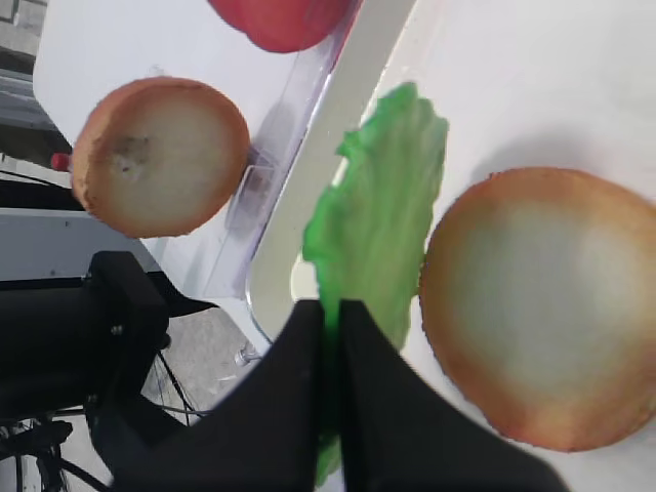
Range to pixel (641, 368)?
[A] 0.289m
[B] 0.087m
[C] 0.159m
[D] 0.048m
[C] 0.159m

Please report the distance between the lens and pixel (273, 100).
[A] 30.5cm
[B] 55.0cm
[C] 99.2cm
[A] 30.5cm

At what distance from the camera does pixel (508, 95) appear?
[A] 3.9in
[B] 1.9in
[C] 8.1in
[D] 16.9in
[C] 8.1in

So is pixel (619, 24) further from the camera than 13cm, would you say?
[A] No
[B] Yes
[B] Yes

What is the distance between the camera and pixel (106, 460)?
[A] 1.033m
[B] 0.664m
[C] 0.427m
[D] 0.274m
[C] 0.427m

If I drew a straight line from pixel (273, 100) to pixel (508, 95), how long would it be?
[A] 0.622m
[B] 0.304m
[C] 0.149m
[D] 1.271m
[C] 0.149m

